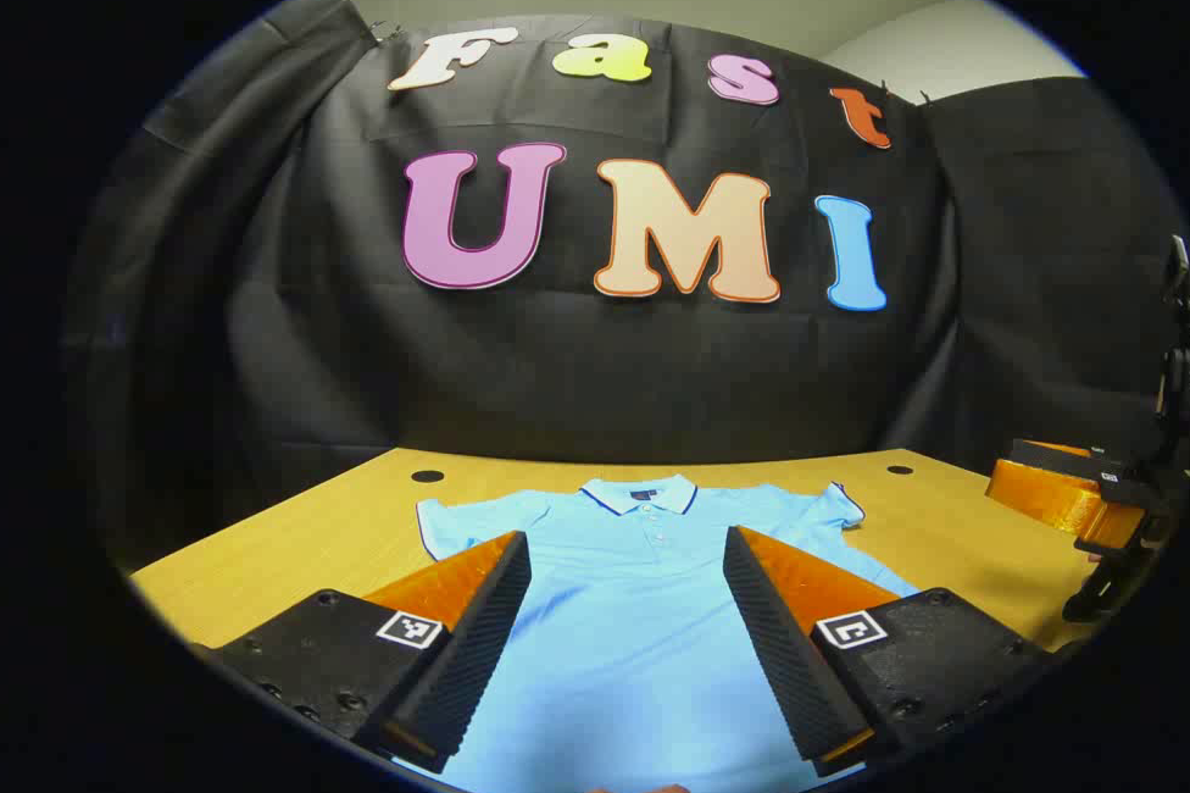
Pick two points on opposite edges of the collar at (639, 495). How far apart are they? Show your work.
Physical size ≈ 14.2 cm
Edge pixels: (588, 496), (695, 494)
Size in the image = √((695 - 588)² + (496 - 494)²) = 107 px
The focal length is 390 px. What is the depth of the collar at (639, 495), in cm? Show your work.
Distance = focal length · physical size / size in the image = 390 · 14.2 / 107 = 51.8 cm
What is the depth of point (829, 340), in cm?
68.0
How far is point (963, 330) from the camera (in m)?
0.590
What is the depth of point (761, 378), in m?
0.675
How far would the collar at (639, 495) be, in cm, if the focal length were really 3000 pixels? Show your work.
Distance = focal length · physical size / size in the image = 3000 · 14.2 / 107 = 398.1 cm
